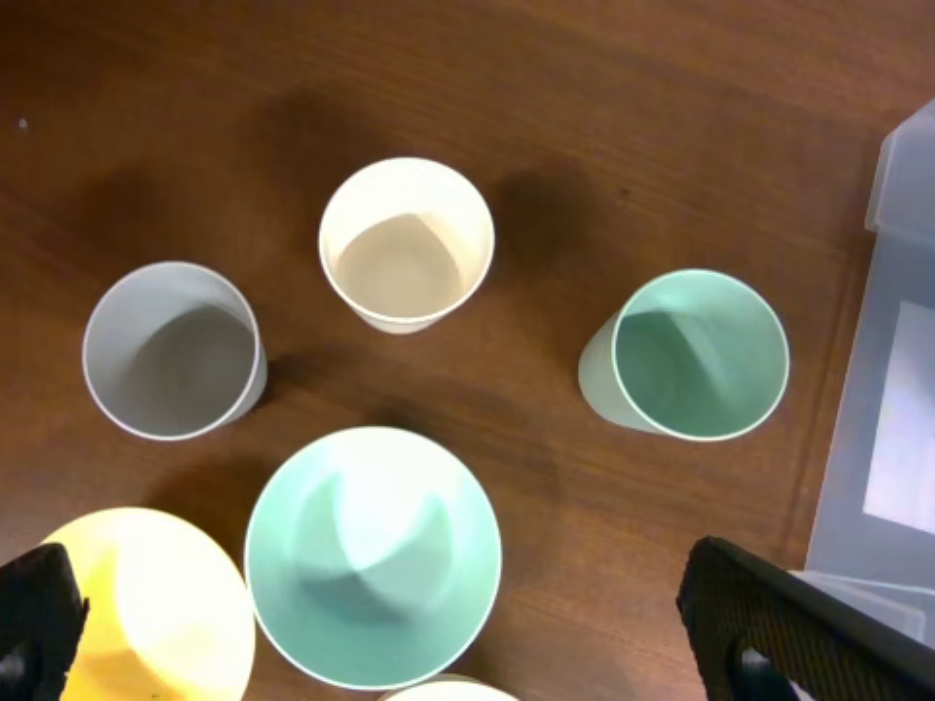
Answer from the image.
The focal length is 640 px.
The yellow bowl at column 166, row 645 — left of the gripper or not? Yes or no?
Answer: yes
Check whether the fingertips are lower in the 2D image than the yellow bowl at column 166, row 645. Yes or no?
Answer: no
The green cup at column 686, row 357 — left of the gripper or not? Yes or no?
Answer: no
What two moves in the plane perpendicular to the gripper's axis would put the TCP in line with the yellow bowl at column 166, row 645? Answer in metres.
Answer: 0.116 left, 0.212 down
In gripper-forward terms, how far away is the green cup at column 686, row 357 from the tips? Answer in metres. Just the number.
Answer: 0.238
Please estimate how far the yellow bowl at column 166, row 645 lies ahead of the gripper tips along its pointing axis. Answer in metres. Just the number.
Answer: 0.159
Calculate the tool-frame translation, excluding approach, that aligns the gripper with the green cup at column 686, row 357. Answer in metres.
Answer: 0.164 right, 0.082 down
